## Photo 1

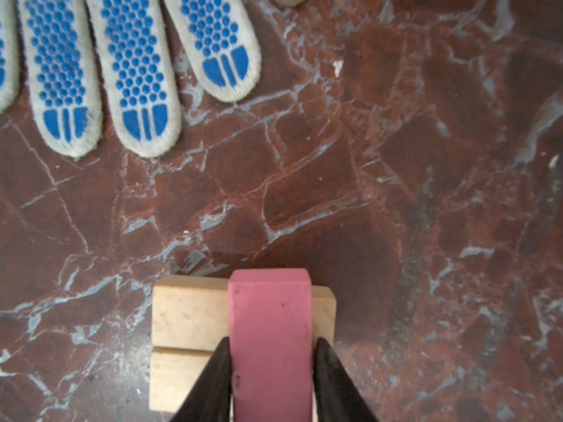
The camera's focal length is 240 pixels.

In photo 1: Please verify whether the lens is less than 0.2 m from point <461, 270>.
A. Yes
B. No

A.

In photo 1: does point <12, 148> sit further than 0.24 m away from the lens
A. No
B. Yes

A.

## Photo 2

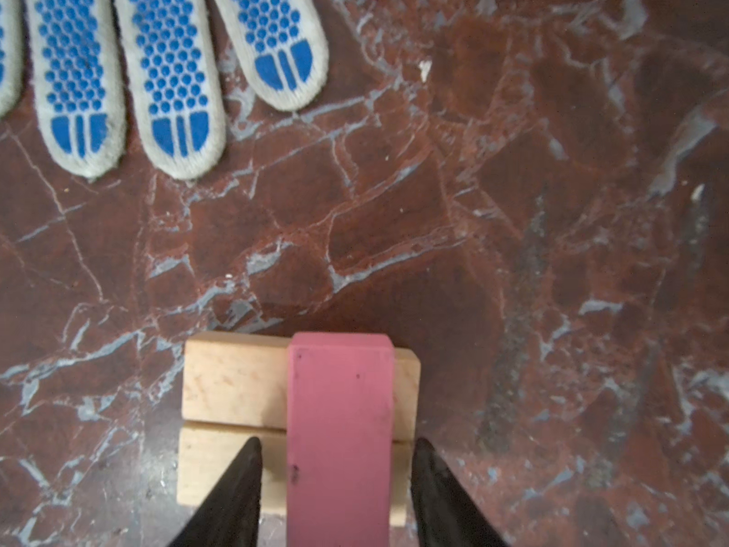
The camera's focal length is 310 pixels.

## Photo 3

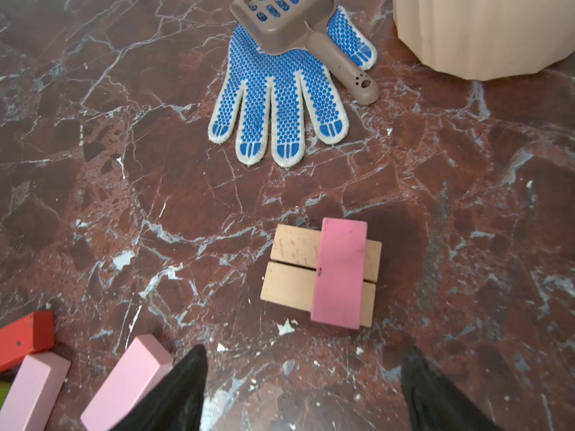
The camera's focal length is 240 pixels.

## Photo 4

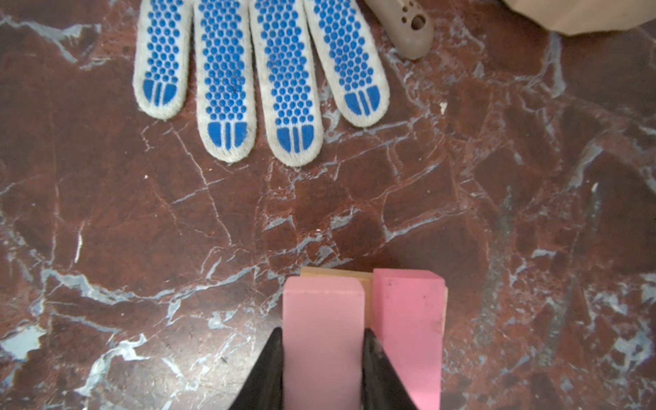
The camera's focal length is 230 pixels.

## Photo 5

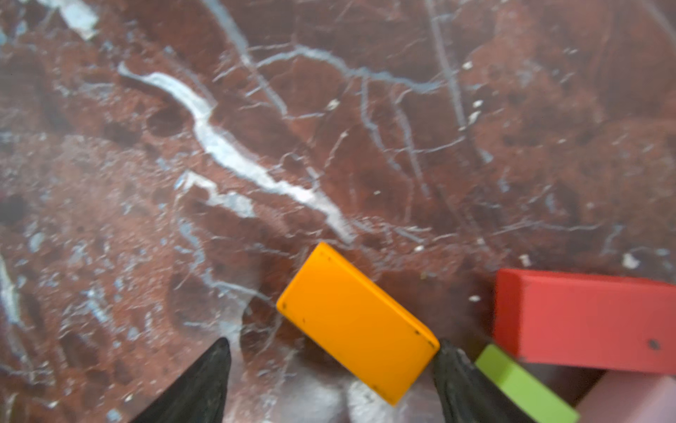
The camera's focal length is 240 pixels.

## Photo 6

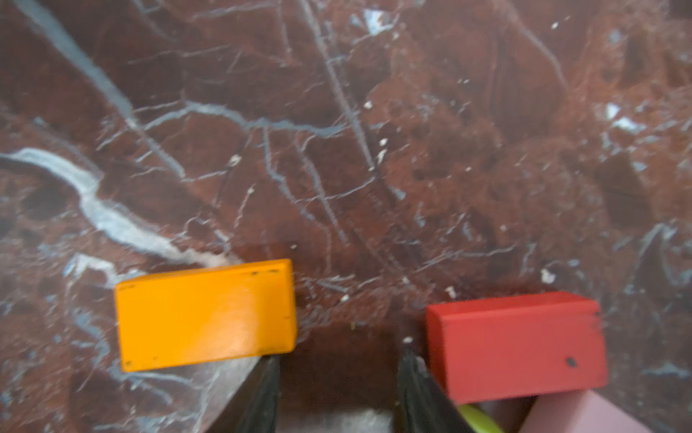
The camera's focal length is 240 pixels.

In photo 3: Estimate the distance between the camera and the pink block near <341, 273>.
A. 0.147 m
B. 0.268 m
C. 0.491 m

A.

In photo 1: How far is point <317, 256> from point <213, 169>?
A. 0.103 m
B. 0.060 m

B.

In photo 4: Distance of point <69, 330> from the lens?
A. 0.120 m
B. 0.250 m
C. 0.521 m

A.

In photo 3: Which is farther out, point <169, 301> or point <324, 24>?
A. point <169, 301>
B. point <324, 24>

B.

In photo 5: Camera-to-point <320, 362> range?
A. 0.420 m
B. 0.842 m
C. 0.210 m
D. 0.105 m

D.

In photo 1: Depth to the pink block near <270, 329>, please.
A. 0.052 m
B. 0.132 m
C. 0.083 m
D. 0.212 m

C.

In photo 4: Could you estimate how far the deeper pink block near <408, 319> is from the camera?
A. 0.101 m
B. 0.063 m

A.

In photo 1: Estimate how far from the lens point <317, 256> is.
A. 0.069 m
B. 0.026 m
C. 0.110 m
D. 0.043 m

C.

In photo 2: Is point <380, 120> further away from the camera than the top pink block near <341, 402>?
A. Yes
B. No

A.

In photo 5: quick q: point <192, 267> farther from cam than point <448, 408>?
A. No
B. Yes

B.

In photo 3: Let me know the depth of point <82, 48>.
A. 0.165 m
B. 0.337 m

B.

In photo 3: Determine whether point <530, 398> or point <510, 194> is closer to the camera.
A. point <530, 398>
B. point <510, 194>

A.

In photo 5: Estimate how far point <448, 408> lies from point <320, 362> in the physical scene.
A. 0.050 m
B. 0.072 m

A.

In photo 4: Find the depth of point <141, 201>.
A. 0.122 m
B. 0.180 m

A.

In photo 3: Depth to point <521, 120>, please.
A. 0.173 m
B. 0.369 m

A.

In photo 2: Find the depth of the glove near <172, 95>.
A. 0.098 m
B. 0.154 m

A.

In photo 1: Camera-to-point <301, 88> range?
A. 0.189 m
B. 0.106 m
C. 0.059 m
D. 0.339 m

B.

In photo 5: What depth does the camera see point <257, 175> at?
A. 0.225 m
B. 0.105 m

B.

